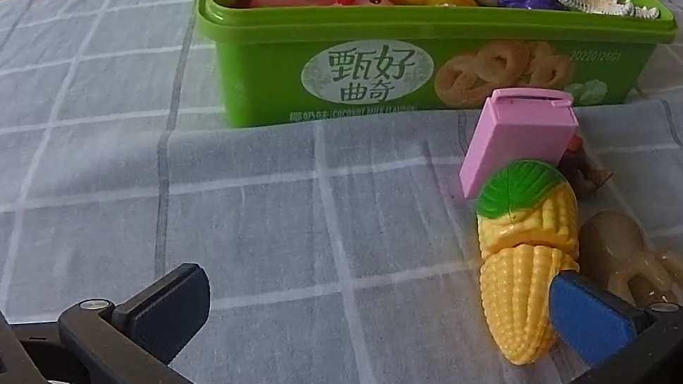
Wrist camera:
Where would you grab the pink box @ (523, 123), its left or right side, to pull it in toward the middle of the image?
left
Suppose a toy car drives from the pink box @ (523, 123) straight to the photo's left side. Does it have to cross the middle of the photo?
yes
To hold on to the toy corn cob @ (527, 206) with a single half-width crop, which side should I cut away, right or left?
left
